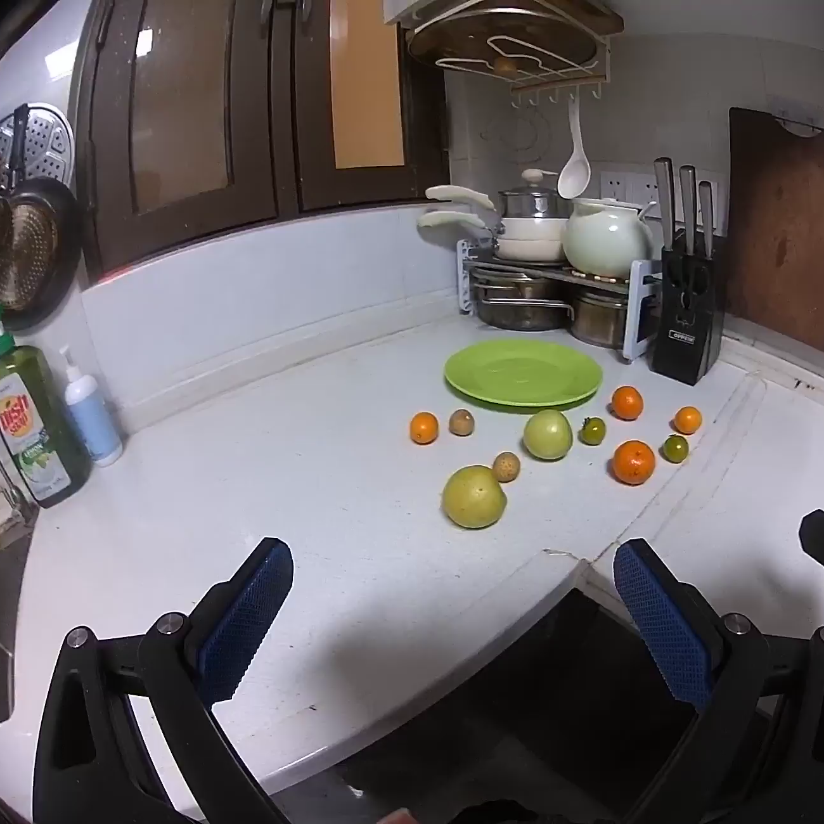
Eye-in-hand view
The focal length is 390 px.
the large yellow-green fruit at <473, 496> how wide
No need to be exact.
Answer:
48 mm
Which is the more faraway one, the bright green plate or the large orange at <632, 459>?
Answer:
The bright green plate
